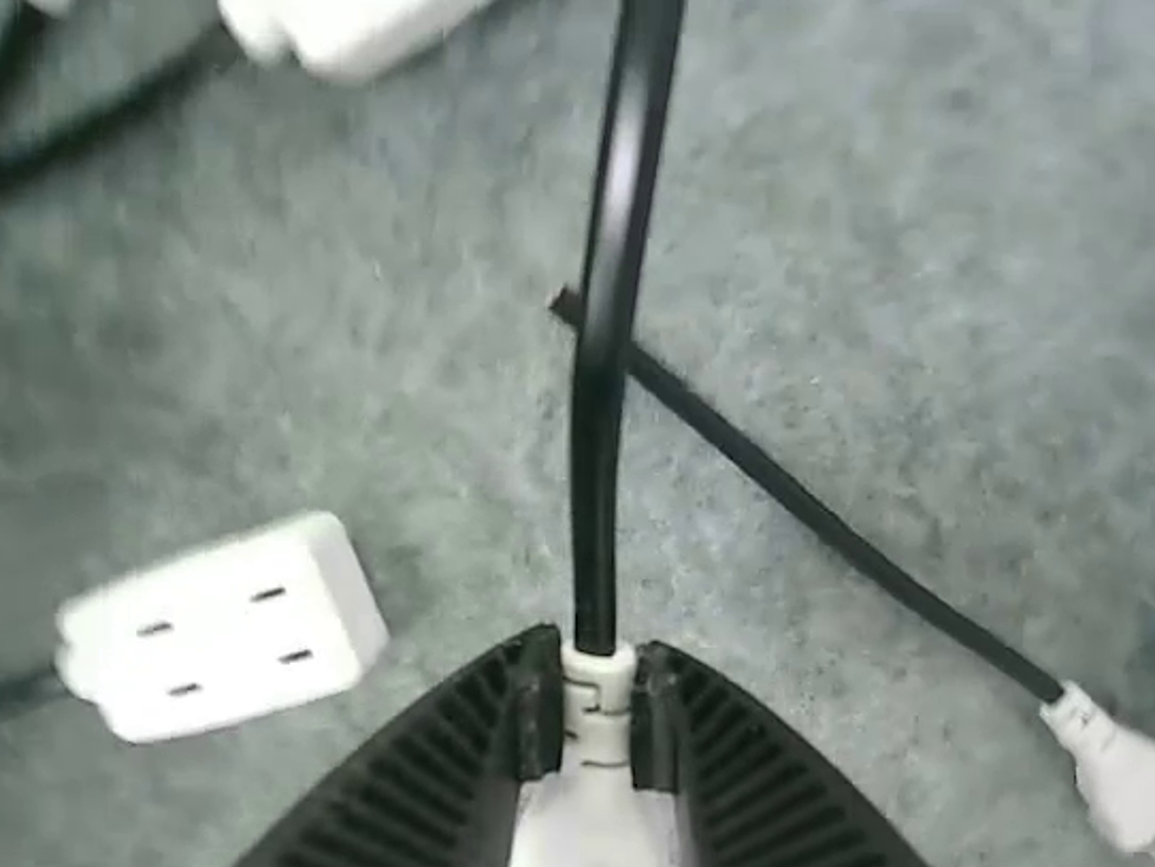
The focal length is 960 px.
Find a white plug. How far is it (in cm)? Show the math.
Position in the image: (261, 623)
Endpoints: (190, 553), (244, 719)
Span in the image = sqrt((244 - 190)^2 + (719 - 553)^2) = 175 px
Actual span: about 3.5 cm
Distance = focal length * actual span / span in the image = 960 * 3.5 / 175 = 19.2 cm
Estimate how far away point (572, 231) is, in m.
0.207
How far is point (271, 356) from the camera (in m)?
0.200
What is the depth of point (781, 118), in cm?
19.3
